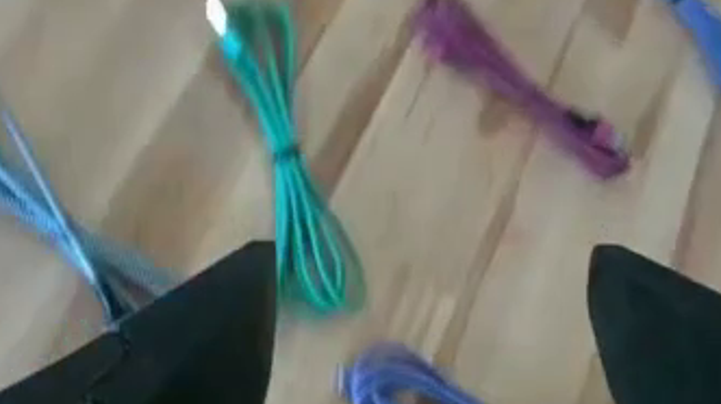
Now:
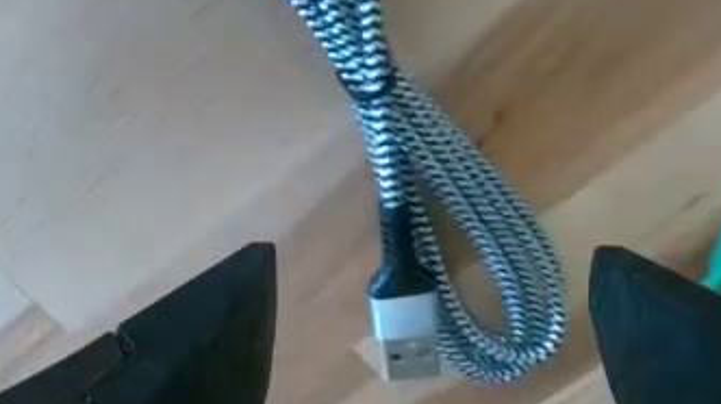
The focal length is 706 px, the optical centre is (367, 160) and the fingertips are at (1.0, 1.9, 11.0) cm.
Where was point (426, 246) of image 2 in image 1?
[124, 297]
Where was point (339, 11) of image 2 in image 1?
[38, 199]
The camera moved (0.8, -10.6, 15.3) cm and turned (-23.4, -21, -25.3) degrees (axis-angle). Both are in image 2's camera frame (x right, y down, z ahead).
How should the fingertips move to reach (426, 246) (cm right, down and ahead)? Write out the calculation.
Match in image 1: (124, 297)
Lens distortion: small
Corrected for the turn = (124, 297) rotated by (23.4, 21, 25.3) degrees = (414, -47)
Shift in y = -47 − 246 = -293 px
Pixels from centre = -47 − 160 = -207 px
Depth = (focal length × move down − pixels from centre × move ahead) / shift = (706 × (-10.6) − (-207) × 15.3) / (-293) = (-7483.6 − (-3167.1)) / (-293) = -4316.5 / (-293) = 14.7 cm
Right of the camera = (x − centre x) × depth / focal length = (426 − 367) × 14.7 / 706 = 1.2 cm
Down from the camera = (y − centre y) × depth / focal length = (246 − 160) × 14.7 / 706 = 1.8 cm
Offset = (right, down, depth) − fingertips = (1.2, 1.8, 14.7) − (1.0, 1.9, 11.0) = (0.2, -0.1, 3.7) cm
If I closed now, would that point be between the fingertips? no
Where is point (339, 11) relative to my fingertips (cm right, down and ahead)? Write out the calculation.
Match in image 1: (38, 199)
Lens distortion: small
Corrected for the turn = (38, 199) rotated by (23.4, 21, 25.3) degrees = (376, -176)
Shift in y = -176 − 11 = -187 px
Pixels from centre = -176 − 160 = -336 px
Depth = (focal length × move down − pixels from centre × move ahead) / shift = (706 × (-10.6) − (-336) × 15.3) / (-187) = (-7483.6 − (-5140.8)) / (-187) = -2342.8 / (-187) = 12.5 cm
Right of the camera = (x − centre x) × depth / focal length = (339 − 367) × 12.5 / 706 = -0.5 cm
Down from the camera = (y − centre y) × depth / focal length = (11 − 160) × 12.5 / 706 = -2.6 cm
Offset = (right, down, depth) − fingertips = (-0.5, -2.6, 12.5) − (1.0, 1.9, 11.0) = (-1.5, -4.5, 1.5) cm
If I closed now, would that point be between the fingertips? no
